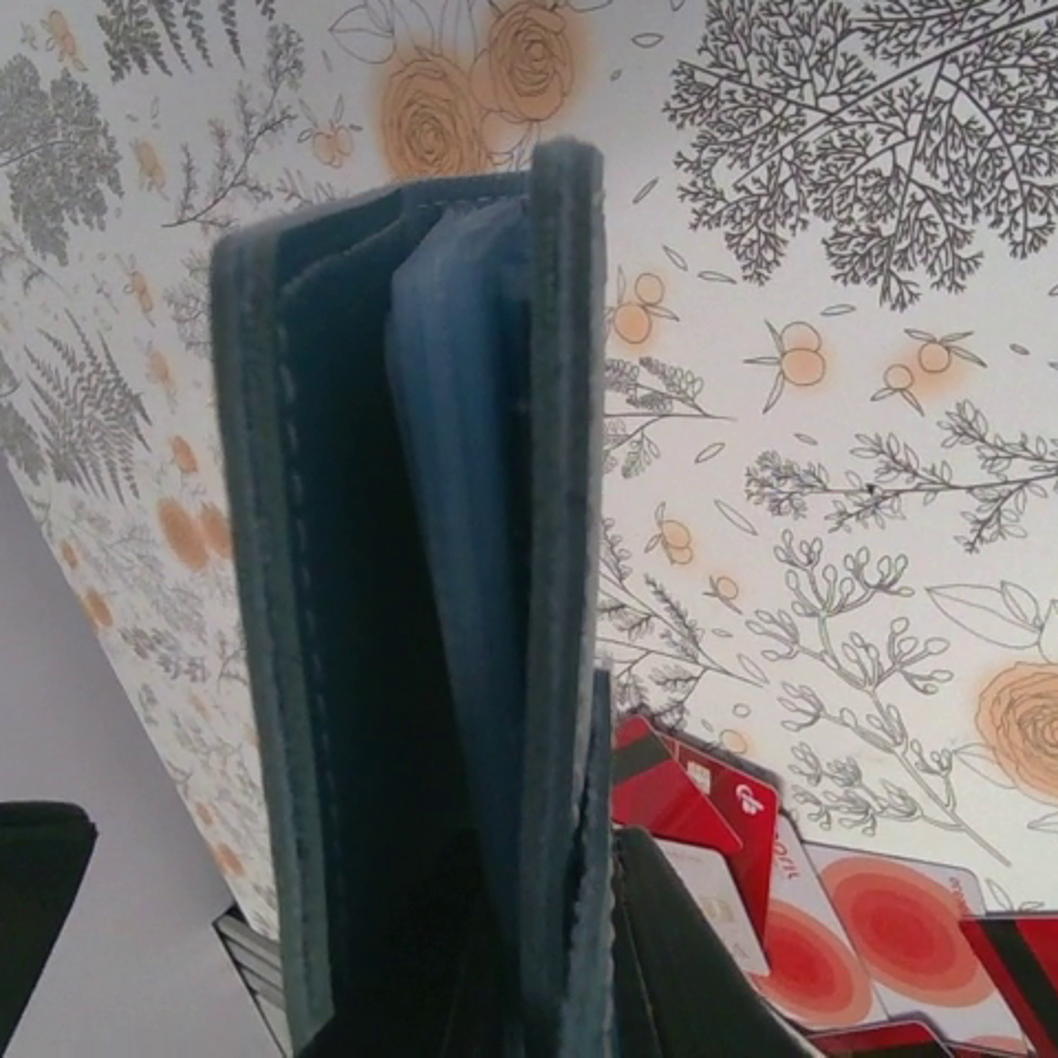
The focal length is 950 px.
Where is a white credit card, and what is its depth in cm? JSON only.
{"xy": [717, 882], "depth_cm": 31.7}
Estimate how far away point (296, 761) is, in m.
0.061
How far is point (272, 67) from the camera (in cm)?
28.7
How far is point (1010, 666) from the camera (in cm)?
21.8
